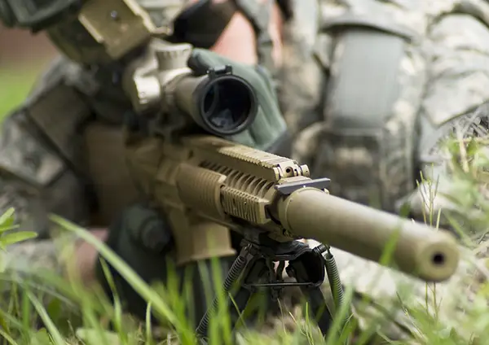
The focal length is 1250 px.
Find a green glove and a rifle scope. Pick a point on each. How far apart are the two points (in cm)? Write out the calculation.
Green glove: at (266, 97), depth ≈ 130.2 cm
Rifle scope: at (217, 101), depth ≈ 125.6 cm
Difference in the image plane ≈ 5.0 cm
Depth difference = 130.2 - 125.6 = 4.6 cm
Straight-line distance = sqrt(difference in the image plane^2 + depth difference^2) = sqrt(5.0^2 + 4.6^2) = 6.8 cm
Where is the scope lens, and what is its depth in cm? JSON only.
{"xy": [228, 105], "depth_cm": 125.9}
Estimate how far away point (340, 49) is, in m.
1.618
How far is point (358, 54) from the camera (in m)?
1.596
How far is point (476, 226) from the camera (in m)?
1.068
